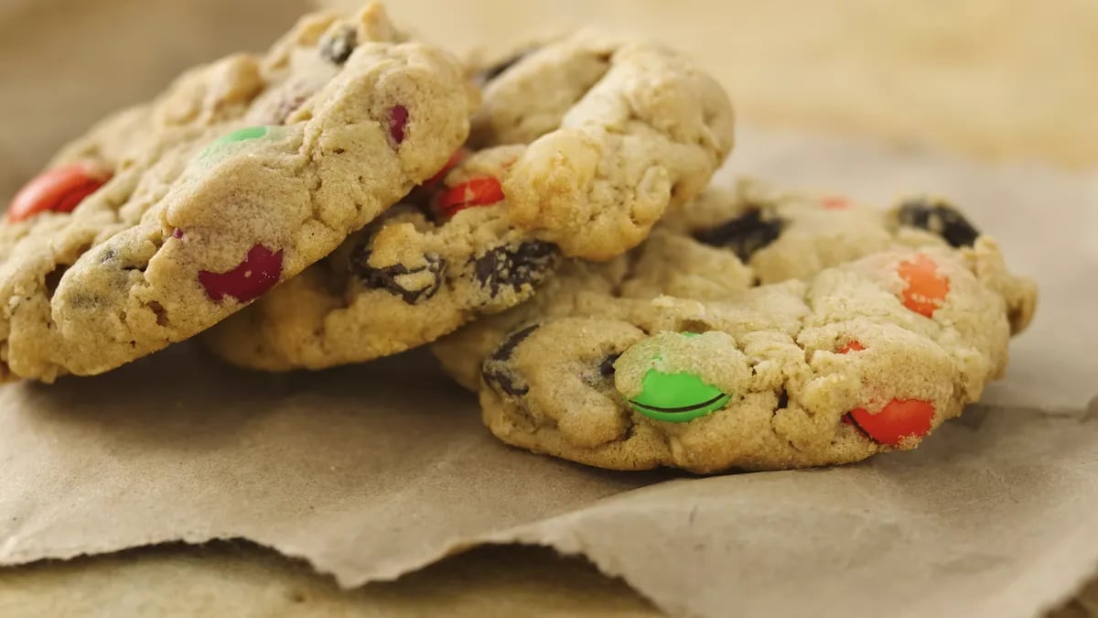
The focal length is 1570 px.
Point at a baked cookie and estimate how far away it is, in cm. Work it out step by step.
Pixel: (754, 337)
Opposite edges: (460, 381), (1036, 293)
Apparent size = sqrt((1036 - 460)^2 + (381 - 293)^2) = 583 px
Physical size: about 7.5 cm
Distance from the camera = focal length * physical size / apparent size = 1570 * 7.5 / 583 = 20.2 cm
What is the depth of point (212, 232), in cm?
19.0
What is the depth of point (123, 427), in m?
0.210
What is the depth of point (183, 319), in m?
0.193
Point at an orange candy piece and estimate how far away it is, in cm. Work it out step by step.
Pixel: (894, 421)
Opposite edges: (844, 421), (933, 417)
Apparent size = sqrt((933 - 844)^2 + (421 - 417)^2) = 89 px
Physical size: about 1.1 cm
Distance from the camera = focal length * physical size / apparent size = 1570 * 1.1 / 89 = 19.4 cm
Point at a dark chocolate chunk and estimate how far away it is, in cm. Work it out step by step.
Pixel: (745, 233)
Opposite edges: (698, 241), (784, 223)
Apparent size = sqrt((784 - 698)^2 + (241 - 223)^2) = 88 px
Physical size: about 1.3 cm
Distance from the camera = focal length * physical size / apparent size = 1570 * 1.3 / 88 = 23.2 cm
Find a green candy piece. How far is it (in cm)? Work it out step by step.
Pixel: (676, 395)
Opposite edges: (630, 399), (730, 397)
Apparent size = sqrt((730 - 630)^2 + (399 - 397)^2) = 100 px
Physical size: about 1.2 cm
Distance from the camera = focal length * physical size / apparent size = 1570 * 1.2 / 100 = 18.8 cm
